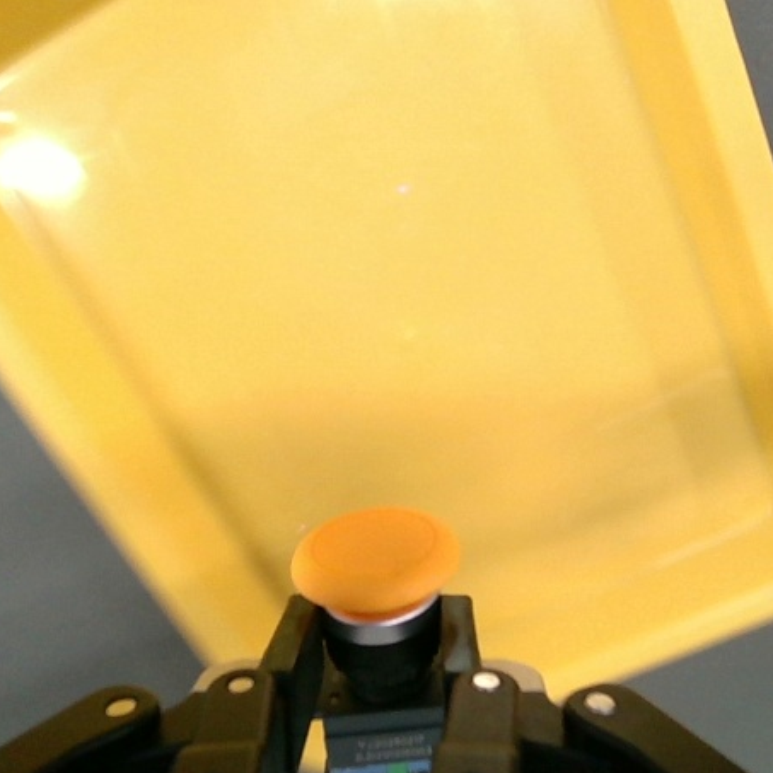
61 millimetres of clearance, enough for the orange-yellow cap? (Y/N)
Y
Which object has the greater depth, the orange-yellow cap or the yellow tray?
the yellow tray
